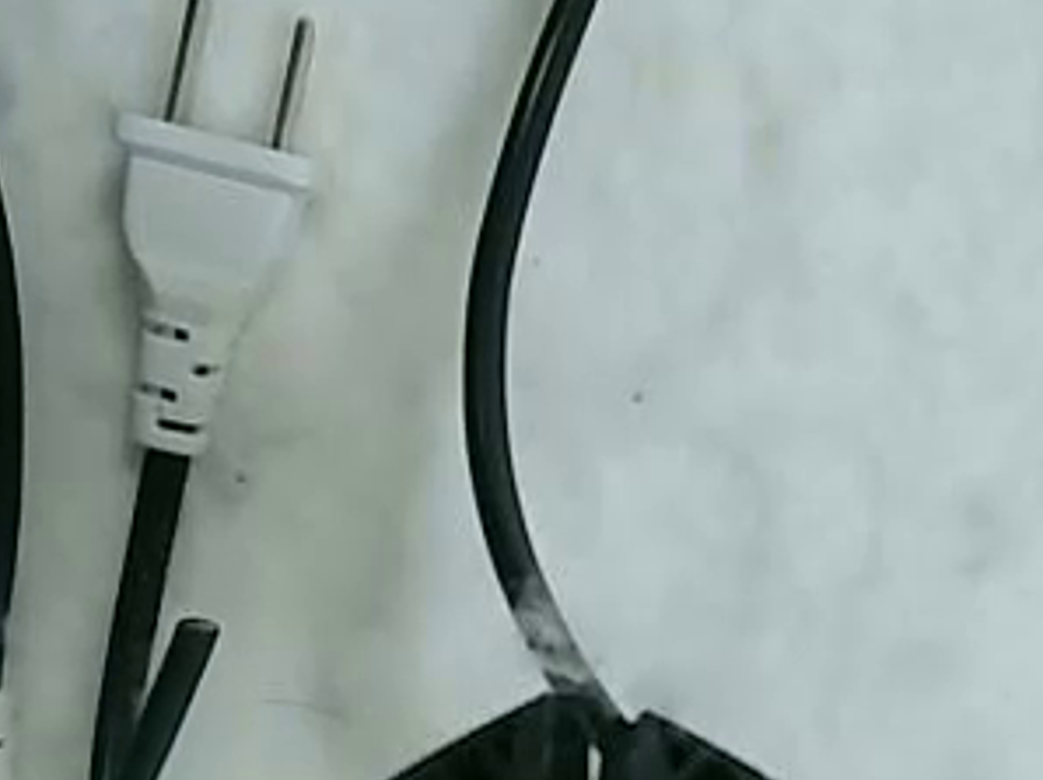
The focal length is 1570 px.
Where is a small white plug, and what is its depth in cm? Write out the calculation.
Position in the image: (211, 204)
Opposite edges: (124, 225), (302, 225)
Size in the image = 302 - 124 = 178 px
Real size: about 2.0 cm
Distance from the camera = focal length * real size / size in the image = 1570 * 2.0 / 178 = 17.6 cm
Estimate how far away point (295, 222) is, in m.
0.189
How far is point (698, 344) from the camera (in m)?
0.191
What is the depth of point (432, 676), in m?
0.196
